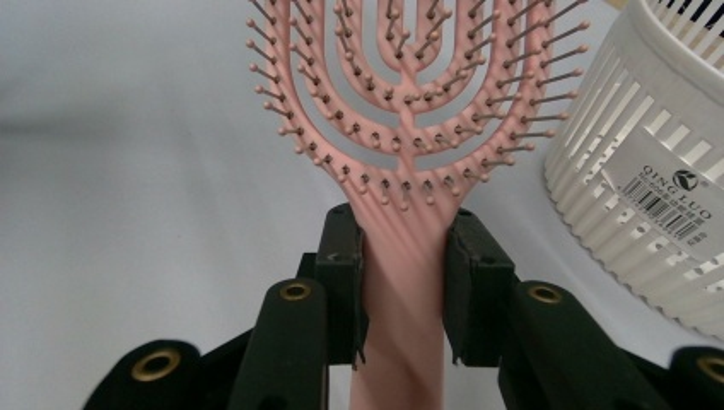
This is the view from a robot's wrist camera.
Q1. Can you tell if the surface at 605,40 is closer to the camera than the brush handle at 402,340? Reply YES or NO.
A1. NO

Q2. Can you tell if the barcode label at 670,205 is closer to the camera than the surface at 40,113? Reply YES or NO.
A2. YES

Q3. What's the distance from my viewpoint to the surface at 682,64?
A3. 12.0 cm

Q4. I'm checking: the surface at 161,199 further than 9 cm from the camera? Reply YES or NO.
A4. YES

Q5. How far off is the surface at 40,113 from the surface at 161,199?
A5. 11.7 cm

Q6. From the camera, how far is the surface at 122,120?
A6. 23.7 cm

